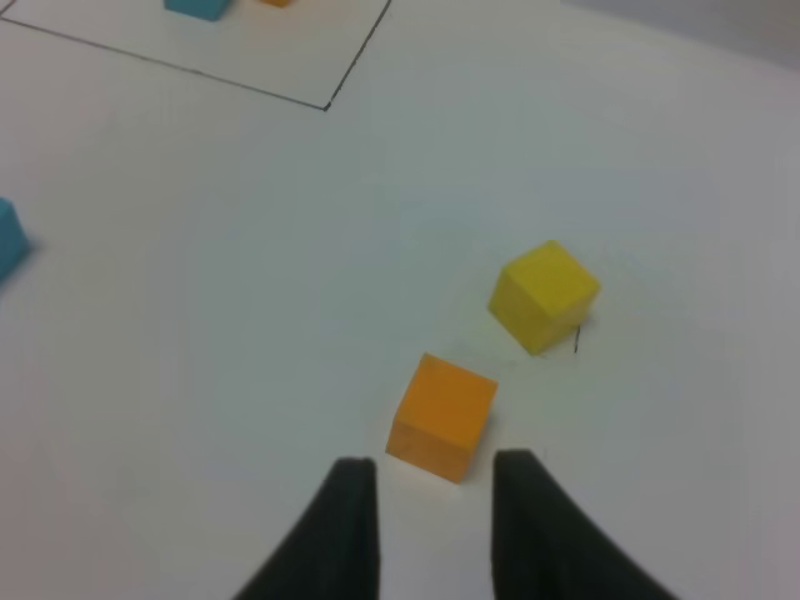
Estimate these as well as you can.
> The orange cube located at (x=443, y=413): how wide? Report lengths in cm. Leave out the unit.
4.0
> Looking at this photo, what's the depth of the yellow cube located at (x=541, y=295)? Report lengths in cm. Leave out the unit.
41.0
